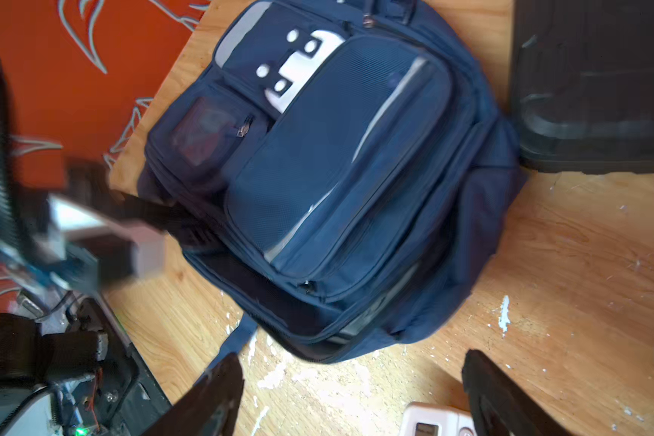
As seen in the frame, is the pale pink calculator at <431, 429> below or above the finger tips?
Below.

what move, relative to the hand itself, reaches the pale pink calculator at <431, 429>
61 mm to the right, 132 mm down and 42 mm forward.

